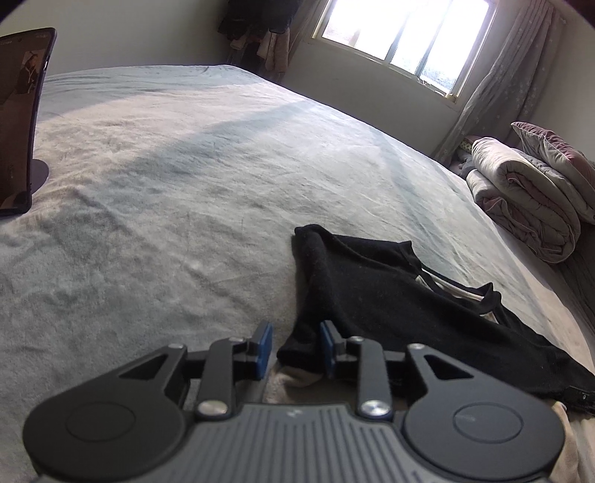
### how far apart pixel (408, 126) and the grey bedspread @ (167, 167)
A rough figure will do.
241 cm.

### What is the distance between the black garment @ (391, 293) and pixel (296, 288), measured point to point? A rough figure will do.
8 cm.

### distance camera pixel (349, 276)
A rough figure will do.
22 cm.

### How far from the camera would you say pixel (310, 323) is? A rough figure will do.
17 cm.

